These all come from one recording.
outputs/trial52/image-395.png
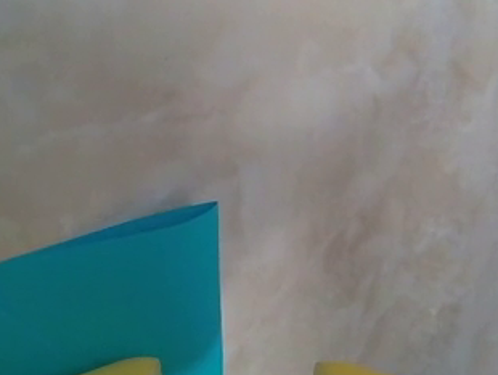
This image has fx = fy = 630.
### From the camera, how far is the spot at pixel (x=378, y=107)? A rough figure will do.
14 cm

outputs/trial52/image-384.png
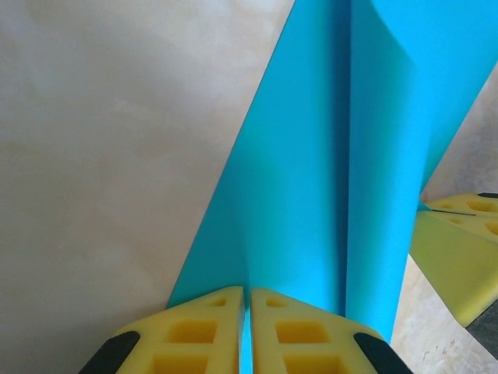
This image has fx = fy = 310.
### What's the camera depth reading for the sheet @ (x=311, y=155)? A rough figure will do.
9 cm

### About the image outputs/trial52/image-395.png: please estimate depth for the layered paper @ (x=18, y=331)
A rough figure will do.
8 cm

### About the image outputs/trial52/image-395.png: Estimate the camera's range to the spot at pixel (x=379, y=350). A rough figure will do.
16 cm

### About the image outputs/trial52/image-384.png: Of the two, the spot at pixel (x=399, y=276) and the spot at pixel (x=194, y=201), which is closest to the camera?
the spot at pixel (x=194, y=201)

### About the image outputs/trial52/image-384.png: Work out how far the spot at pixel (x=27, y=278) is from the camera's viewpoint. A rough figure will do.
6 cm

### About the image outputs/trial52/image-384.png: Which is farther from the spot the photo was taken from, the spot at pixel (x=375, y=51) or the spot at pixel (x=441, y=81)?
the spot at pixel (x=441, y=81)

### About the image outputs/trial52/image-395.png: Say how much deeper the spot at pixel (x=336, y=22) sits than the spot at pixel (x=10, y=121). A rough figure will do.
5 cm

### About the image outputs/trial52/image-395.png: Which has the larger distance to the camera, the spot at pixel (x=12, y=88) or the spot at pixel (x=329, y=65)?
the spot at pixel (x=329, y=65)

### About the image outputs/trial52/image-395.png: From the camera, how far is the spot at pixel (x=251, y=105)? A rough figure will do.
11 cm

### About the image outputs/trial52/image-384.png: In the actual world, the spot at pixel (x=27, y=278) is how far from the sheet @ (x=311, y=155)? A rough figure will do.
8 cm

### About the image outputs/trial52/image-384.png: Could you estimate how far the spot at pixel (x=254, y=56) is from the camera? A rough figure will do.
7 cm

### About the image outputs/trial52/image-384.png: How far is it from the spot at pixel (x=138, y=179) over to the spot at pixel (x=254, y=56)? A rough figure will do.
4 cm

